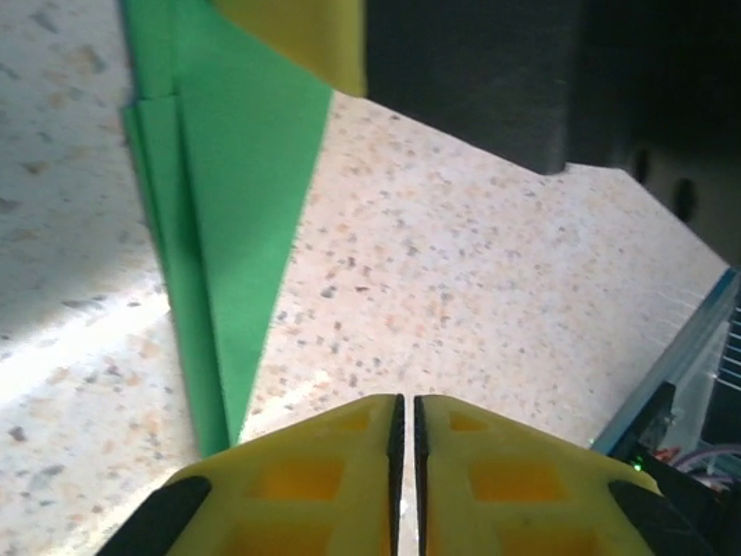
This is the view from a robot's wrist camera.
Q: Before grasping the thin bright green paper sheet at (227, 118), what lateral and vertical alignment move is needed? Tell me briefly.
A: 3.7 centimeters to the left and 4.2 centimeters up.
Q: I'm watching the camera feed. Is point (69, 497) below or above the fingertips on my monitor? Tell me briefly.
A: In the camera image, point (69, 497) is below the fingertips.
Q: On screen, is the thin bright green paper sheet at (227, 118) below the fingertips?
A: No.
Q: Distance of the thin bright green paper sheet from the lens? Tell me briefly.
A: Maybe 10.9 centimeters.
